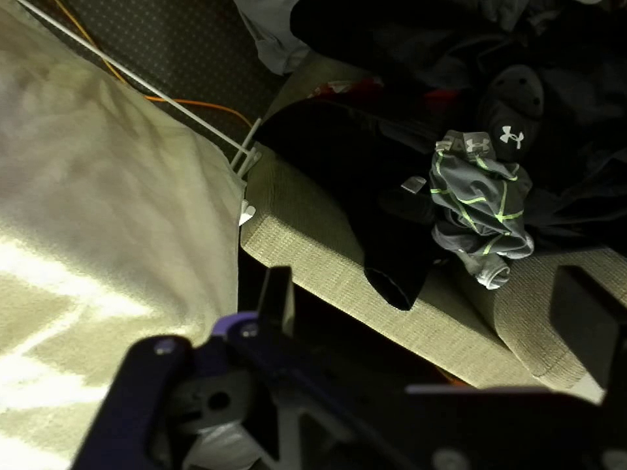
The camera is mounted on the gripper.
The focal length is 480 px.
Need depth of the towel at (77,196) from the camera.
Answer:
approx. 0.513 m
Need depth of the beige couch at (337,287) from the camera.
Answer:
approx. 0.900 m
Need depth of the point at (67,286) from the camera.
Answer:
approx. 0.456 m
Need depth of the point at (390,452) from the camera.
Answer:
approx. 0.071 m
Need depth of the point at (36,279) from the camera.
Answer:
approx. 0.450 m
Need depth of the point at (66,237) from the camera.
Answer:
approx. 0.456 m
